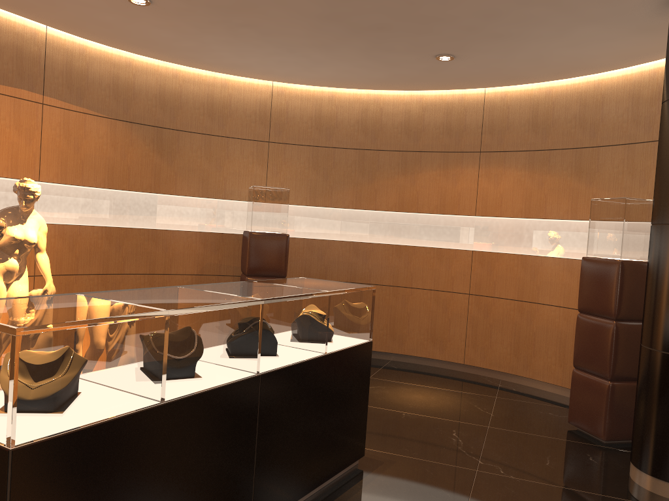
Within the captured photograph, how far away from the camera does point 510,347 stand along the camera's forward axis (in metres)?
6.50

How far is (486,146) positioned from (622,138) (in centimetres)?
149

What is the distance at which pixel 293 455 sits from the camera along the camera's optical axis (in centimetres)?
317

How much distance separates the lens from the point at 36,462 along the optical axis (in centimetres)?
185

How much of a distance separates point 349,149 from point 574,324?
3291 millimetres

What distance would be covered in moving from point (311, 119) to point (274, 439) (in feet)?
16.1

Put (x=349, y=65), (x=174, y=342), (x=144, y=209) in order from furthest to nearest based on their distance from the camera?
(x=144, y=209) → (x=349, y=65) → (x=174, y=342)

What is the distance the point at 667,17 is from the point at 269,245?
4108mm

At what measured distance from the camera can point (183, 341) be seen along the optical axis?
2.38 meters

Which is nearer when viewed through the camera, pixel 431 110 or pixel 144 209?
pixel 144 209

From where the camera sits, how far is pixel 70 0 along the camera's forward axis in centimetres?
476

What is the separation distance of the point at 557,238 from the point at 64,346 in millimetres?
5370

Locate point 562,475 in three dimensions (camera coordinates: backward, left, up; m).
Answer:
(-4.00, -1.57, -1.55)

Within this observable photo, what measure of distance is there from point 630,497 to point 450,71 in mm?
4215

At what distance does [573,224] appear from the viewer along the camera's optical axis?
19.8 feet

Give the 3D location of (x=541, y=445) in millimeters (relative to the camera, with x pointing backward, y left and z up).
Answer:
(-4566, -1630, -1537)

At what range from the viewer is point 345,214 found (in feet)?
23.7

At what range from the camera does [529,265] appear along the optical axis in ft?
20.9

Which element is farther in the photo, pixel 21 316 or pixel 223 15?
pixel 223 15

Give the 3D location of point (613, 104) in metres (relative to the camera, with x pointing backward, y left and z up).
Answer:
(-5.71, -2.75, 1.44)

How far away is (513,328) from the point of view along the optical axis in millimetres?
6477

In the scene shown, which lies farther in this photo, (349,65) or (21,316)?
(349,65)

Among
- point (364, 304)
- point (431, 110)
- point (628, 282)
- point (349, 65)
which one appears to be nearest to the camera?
point (364, 304)
